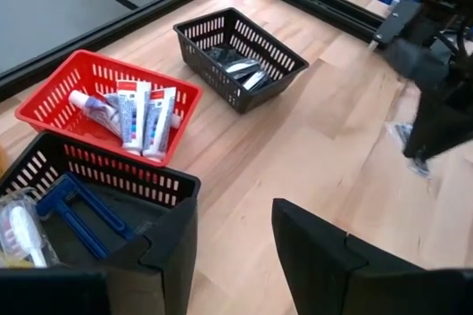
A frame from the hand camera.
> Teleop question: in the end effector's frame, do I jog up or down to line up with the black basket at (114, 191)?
down
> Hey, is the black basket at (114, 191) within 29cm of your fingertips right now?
yes
